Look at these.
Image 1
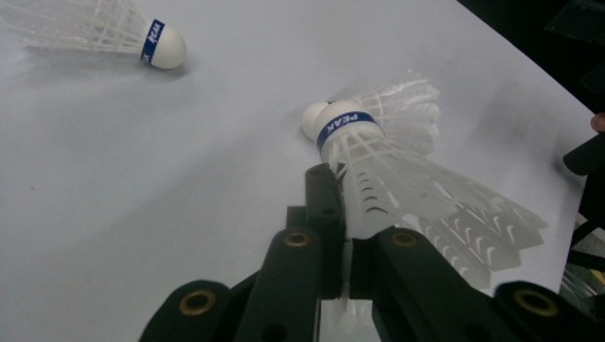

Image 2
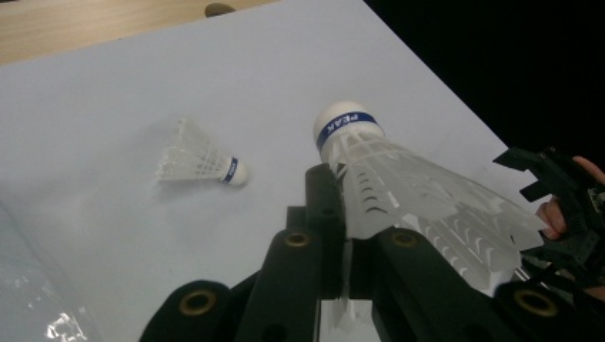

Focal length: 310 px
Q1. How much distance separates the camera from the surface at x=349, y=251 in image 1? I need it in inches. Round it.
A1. 3

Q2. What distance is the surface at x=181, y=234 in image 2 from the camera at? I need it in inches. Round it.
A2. 11

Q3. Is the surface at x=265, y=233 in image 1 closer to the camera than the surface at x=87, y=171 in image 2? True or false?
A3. true

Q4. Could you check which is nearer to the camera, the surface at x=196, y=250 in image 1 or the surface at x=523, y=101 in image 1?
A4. surface at x=196, y=250 in image 1

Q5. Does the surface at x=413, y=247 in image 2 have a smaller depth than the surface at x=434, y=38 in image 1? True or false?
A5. true

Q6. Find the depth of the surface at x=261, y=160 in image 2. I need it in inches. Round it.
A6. 13

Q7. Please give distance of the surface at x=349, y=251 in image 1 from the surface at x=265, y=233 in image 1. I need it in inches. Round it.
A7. 4

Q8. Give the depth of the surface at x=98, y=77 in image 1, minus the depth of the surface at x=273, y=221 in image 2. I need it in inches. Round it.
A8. -5

